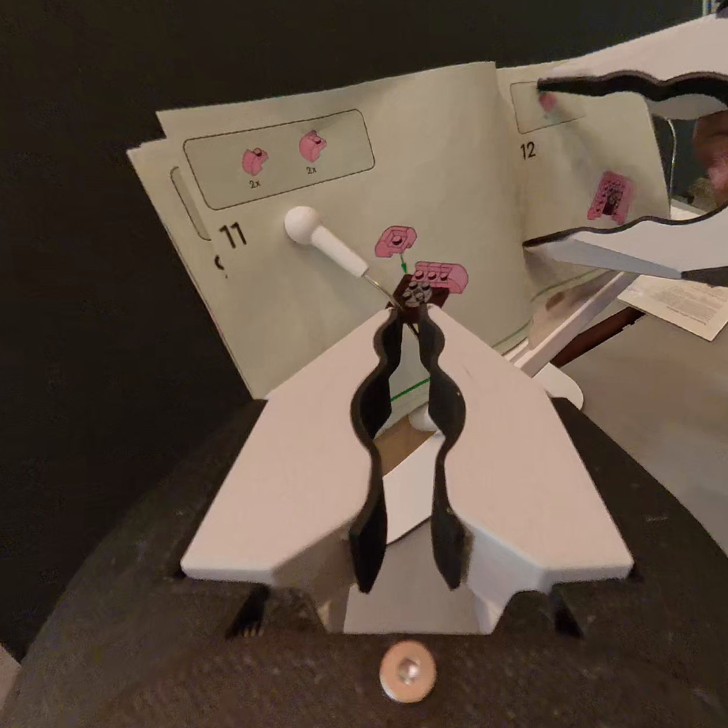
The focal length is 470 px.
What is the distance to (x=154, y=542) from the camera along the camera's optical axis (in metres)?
0.072

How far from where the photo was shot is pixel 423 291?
0.162 metres

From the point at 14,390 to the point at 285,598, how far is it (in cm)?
8.0

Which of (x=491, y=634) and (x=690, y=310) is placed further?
(x=690, y=310)

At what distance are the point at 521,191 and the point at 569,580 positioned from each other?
6.67 inches

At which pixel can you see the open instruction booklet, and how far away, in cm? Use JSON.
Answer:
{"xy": [372, 185], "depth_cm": 14.4}

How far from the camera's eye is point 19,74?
0.099m

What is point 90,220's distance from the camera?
0.109 meters

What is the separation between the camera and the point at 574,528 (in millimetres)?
67

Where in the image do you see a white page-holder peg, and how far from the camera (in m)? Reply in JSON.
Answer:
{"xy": [318, 235], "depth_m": 0.133}

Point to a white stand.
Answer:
[564,388]

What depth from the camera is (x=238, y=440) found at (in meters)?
0.088

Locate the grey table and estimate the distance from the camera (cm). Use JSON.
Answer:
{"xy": [702, 491], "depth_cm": 29.4}

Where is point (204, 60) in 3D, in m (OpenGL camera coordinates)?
(-0.037, 0.073, -0.115)

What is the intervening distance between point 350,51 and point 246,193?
0.054 meters

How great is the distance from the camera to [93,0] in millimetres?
102

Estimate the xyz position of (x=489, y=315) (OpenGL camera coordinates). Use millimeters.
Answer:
(51, 19, -180)

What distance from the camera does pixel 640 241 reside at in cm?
17.1

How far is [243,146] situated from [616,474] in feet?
0.379

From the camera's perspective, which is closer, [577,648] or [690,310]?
[577,648]
